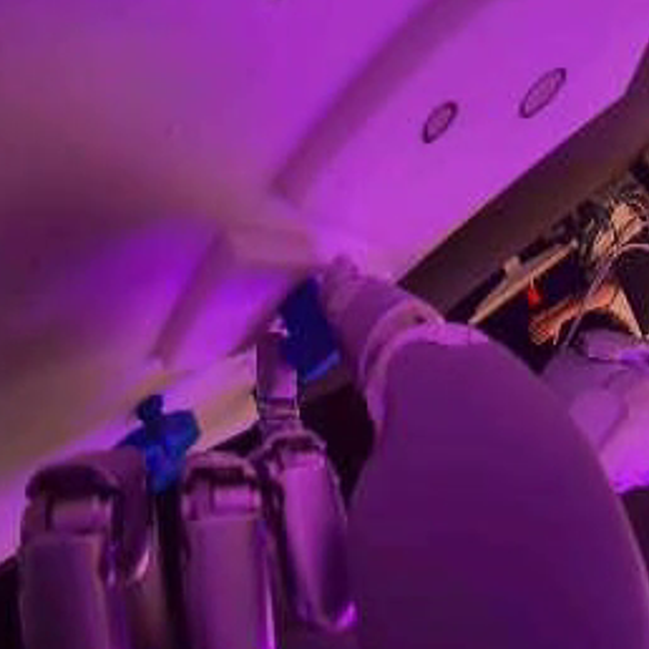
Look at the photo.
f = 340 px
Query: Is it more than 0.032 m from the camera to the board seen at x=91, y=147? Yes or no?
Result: Yes
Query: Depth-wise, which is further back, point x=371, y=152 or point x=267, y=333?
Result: point x=267, y=333
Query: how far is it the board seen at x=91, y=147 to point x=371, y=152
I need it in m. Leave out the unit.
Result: 0.069
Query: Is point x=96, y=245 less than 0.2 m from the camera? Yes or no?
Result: Yes
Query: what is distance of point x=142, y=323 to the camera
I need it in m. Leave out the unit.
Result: 0.098
